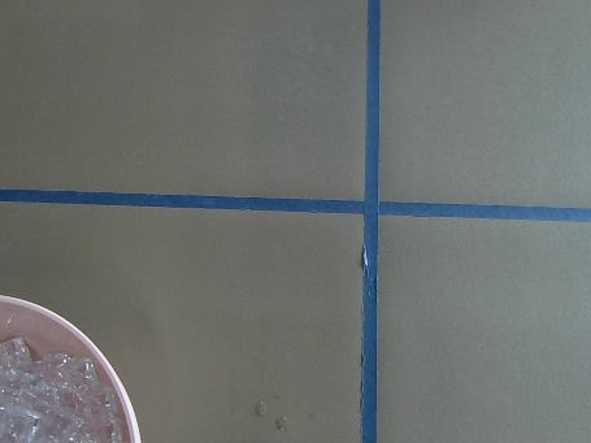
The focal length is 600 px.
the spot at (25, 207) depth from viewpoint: 450 mm.
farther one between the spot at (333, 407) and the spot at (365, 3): The spot at (365, 3).
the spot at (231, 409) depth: 407 mm.
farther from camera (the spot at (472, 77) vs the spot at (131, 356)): The spot at (472, 77).
